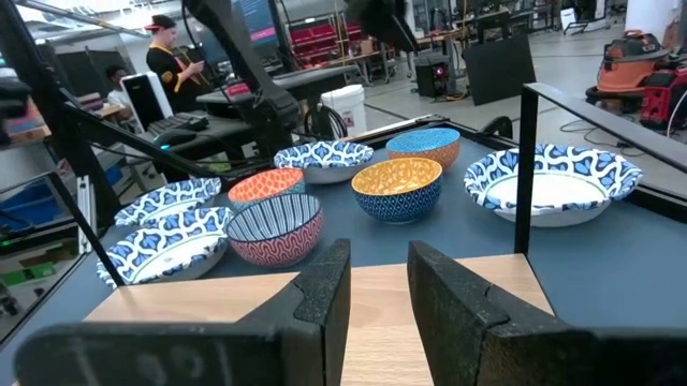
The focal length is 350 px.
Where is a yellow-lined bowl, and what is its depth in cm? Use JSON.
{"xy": [384, 197], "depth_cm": 41.5}
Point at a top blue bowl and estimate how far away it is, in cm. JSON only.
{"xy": [425, 139], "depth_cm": 60.6}
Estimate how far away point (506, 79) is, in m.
4.478
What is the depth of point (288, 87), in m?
1.151
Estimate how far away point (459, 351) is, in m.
0.067
